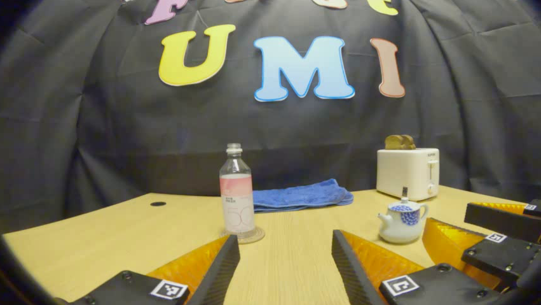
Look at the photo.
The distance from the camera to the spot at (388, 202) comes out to 54.0 centimetres.
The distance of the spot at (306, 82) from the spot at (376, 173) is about 47.4 centimetres.
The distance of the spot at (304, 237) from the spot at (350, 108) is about 56.0 centimetres.
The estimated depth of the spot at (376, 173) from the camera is 69.4 centimetres.
